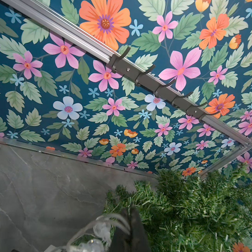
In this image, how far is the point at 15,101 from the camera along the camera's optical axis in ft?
1.531

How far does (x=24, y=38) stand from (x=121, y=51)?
230mm

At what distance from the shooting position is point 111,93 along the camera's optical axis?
499mm

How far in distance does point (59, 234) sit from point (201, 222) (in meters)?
0.376

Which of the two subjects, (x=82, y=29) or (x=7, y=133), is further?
(x=7, y=133)

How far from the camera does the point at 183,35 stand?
40.8cm

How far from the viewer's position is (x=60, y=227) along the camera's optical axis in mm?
438

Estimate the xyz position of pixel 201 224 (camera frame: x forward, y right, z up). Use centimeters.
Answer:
(26.3, 13.4, -16.4)

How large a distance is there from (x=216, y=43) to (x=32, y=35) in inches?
19.03

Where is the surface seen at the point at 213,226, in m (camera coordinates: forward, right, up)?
(0.254, 0.150, -0.163)

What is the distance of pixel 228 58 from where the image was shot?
0.466 metres

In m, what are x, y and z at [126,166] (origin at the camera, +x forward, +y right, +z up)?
(0.770, 0.006, -0.195)

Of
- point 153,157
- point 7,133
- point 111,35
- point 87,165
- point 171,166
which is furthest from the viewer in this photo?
point 171,166

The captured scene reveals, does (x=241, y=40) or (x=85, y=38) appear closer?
(x=85, y=38)

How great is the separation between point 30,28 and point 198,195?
48.2 centimetres

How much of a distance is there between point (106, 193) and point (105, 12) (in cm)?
54.3

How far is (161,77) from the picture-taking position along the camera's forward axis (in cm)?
48.2

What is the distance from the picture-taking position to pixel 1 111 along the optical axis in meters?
0.478

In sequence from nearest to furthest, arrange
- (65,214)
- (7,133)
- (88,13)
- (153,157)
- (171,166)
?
(88,13)
(65,214)
(7,133)
(153,157)
(171,166)

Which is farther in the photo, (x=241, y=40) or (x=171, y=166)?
(x=171, y=166)

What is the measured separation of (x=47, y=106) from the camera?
0.492 m

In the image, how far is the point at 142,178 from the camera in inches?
29.80

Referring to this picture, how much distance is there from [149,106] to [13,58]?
0.409 meters
